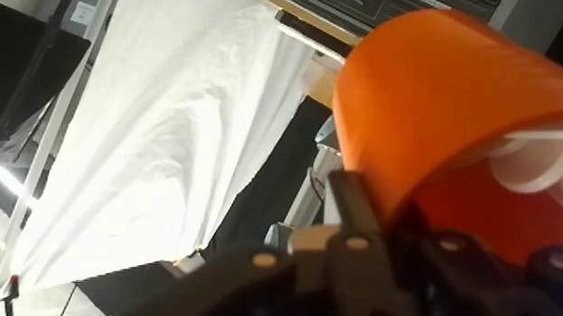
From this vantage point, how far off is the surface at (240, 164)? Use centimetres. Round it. 267 centimetres
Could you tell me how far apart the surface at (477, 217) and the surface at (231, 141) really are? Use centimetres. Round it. 237 centimetres
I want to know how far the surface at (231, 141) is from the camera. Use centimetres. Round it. 255 centimetres
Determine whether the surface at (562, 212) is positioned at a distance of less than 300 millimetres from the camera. yes
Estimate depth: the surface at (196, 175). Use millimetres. 2546 millimetres
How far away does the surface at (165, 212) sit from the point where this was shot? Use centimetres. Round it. 255 centimetres
